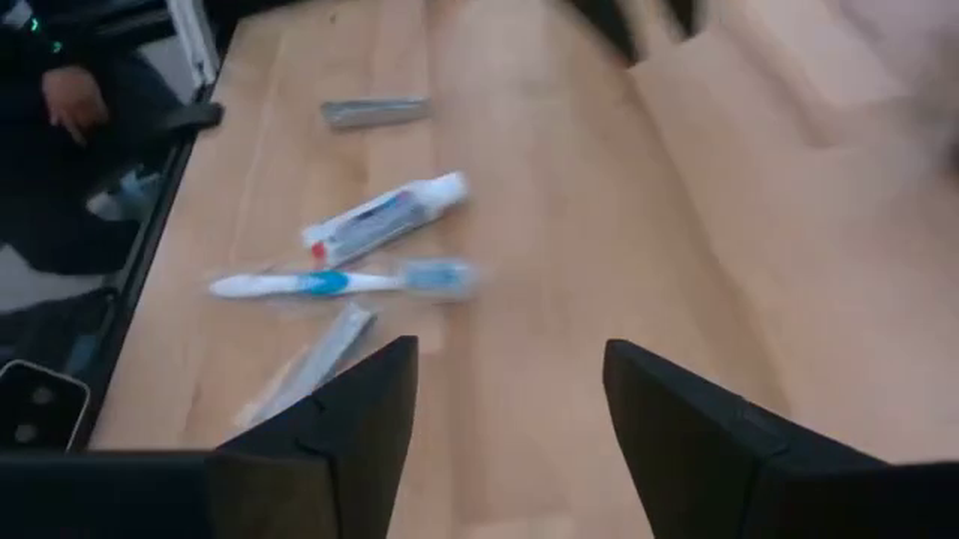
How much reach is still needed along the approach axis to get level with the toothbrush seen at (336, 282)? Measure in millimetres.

around 149 millimetres

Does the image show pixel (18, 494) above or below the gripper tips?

below

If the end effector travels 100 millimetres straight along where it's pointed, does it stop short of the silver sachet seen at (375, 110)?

yes

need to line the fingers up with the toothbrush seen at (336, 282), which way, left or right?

left

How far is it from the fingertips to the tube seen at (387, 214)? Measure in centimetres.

around 18.6 centimetres

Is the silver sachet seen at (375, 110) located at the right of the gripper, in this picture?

no

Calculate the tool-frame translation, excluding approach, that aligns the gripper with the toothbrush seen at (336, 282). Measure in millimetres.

left by 86 millimetres, down by 42 millimetres

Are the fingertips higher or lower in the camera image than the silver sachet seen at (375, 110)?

lower

